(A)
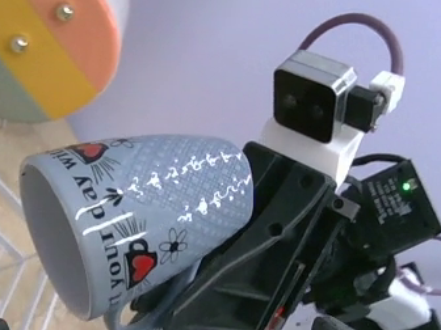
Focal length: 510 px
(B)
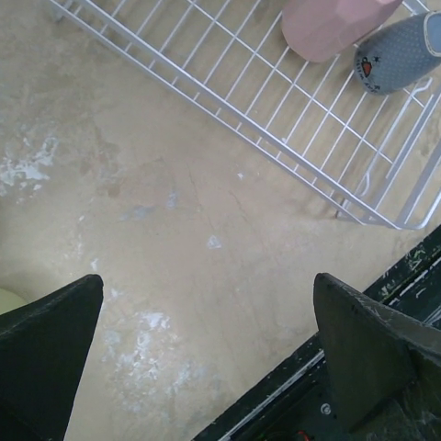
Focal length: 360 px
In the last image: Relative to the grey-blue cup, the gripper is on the left.
